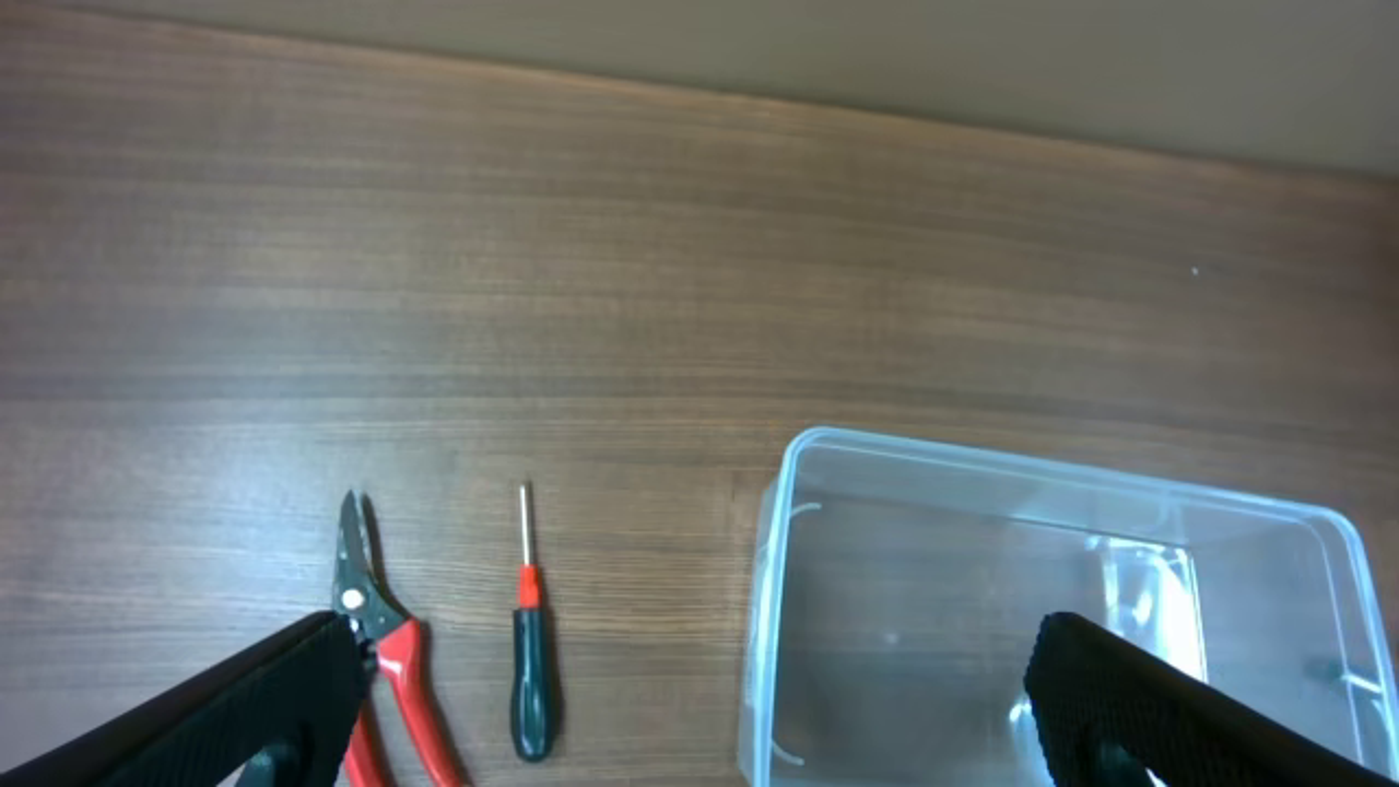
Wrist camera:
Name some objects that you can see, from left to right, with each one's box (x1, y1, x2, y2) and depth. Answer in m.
- red-handled pliers: [332, 492, 461, 787]; 0.369 m
- black and red screwdriver: [512, 481, 557, 763]; 0.363 m
- clear plastic bin: [739, 428, 1399, 787]; 0.428 m

